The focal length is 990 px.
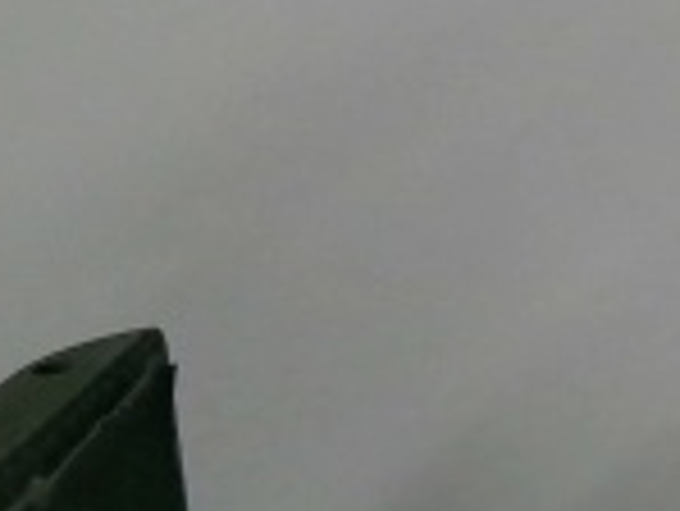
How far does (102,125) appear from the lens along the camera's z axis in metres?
0.182

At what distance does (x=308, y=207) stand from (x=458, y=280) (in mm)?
28

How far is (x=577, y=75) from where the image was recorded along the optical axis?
173mm

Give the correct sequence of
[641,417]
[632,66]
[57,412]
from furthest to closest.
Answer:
1. [632,66]
2. [641,417]
3. [57,412]

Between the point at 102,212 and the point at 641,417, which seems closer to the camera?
the point at 641,417

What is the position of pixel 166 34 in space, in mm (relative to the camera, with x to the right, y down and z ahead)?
(-30, -40, 190)

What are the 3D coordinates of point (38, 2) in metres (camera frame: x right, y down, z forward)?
(-0.053, -0.046, 0.197)

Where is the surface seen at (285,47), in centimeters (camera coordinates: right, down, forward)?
(-0.9, -3.7, 18.5)

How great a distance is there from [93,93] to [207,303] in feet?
0.156

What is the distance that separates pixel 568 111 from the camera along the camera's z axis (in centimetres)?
16.9

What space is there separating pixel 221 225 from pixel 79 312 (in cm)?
2.5

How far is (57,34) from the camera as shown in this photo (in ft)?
0.634

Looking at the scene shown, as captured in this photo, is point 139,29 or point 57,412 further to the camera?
point 139,29

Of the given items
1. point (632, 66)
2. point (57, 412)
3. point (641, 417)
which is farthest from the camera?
point (632, 66)

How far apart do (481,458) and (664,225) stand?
4.9 centimetres

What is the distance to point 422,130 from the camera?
0.565 ft

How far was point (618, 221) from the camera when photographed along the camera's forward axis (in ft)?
0.519

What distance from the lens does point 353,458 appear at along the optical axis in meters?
0.147

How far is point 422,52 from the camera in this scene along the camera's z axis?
18.0 centimetres

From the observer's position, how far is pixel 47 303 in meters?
0.167

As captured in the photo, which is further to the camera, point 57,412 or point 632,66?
point 632,66

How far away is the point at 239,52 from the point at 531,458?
0.298 feet

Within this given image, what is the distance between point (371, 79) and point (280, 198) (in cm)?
2.8
